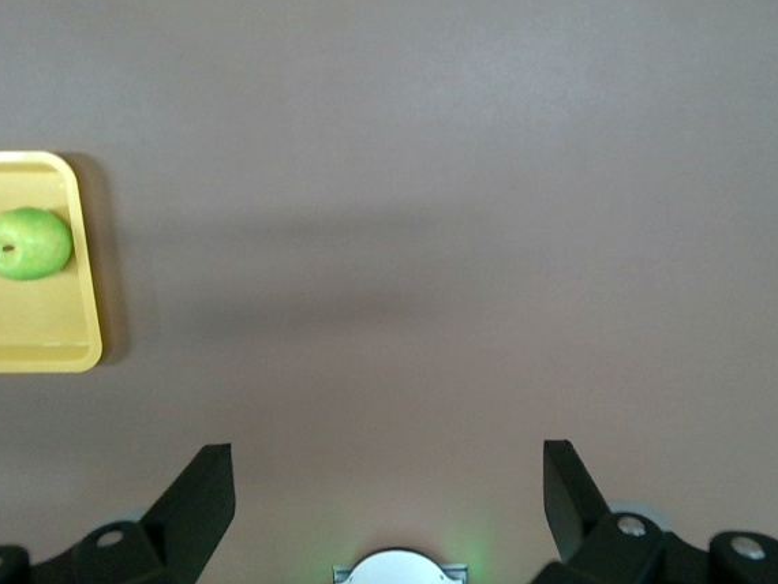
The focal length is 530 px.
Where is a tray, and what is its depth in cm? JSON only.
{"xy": [40, 322], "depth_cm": 65.1}
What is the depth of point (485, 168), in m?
0.601
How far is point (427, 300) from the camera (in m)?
0.638
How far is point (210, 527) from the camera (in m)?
0.133
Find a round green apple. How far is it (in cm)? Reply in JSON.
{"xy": [27, 240], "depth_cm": 56.2}
